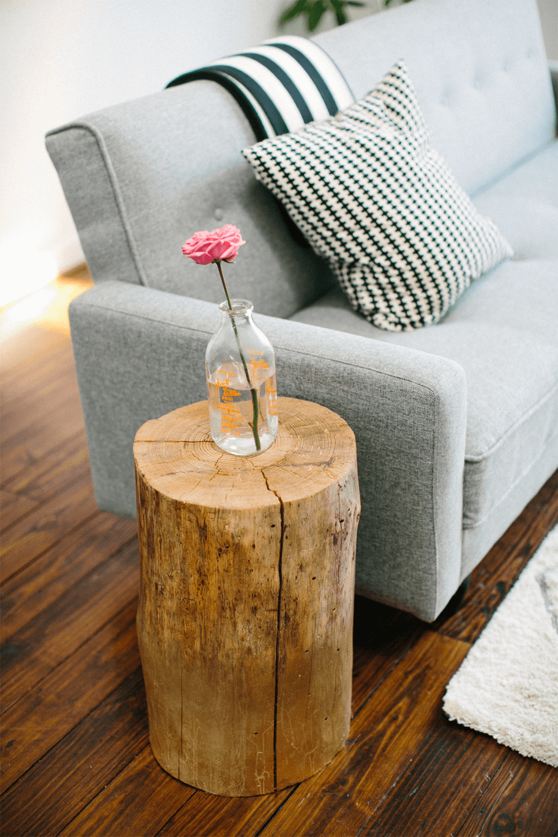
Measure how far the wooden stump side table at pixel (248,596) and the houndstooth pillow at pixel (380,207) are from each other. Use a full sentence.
The distance from the wooden stump side table at pixel (248,596) to the houndstooth pillow at pixel (380,207) is 0.73 metres.
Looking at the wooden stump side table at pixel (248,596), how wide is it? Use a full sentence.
The width of the wooden stump side table at pixel (248,596) is 0.27 metres.
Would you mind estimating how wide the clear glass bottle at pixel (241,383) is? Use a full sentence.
The span of the clear glass bottle at pixel (241,383) from edge to edge is 0.09 metres.
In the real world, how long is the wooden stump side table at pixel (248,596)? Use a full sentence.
The overall length of the wooden stump side table at pixel (248,596) works out to 0.52 metres.
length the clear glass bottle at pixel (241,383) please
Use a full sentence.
End to end, the clear glass bottle at pixel (241,383) spans about 0.20 metres.
